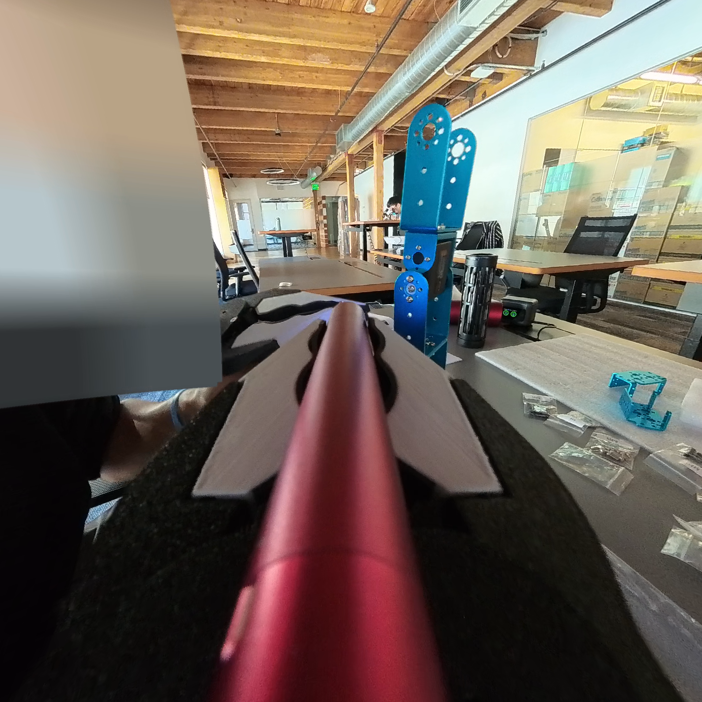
camera depth of the foam sheet at x=569, y=361 (cm) = 52
camera depth of the red electric screwdriver at x=334, y=494 (cm) = 6
camera depth of the loose blue bracket at x=642, y=399 (cm) = 40
camera depth of the black perforated cylinder at x=476, y=300 (cm) = 57
camera depth of point x=396, y=97 (cm) = 446
camera depth of point x=279, y=448 (cm) = 7
estimated 3D distance, the black perforated cylinder at x=476, y=300 to point x=460, y=9 (cm) = 388
depth to point x=576, y=131 (cm) = 399
